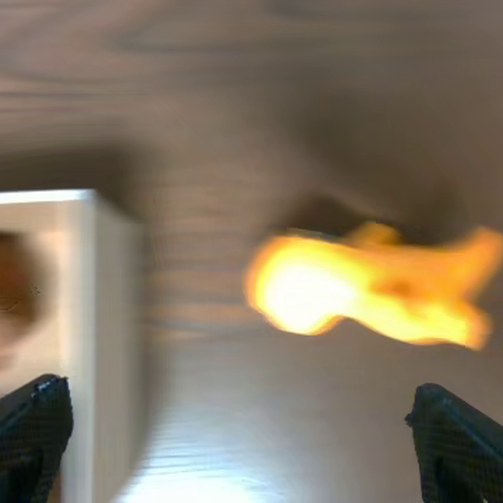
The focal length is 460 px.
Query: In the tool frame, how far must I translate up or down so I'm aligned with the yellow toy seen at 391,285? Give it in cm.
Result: down by 6.1 centimeters
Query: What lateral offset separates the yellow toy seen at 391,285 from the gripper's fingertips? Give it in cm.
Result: right by 9.1 centimeters
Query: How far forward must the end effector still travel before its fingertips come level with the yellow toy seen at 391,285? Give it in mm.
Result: 167 millimeters
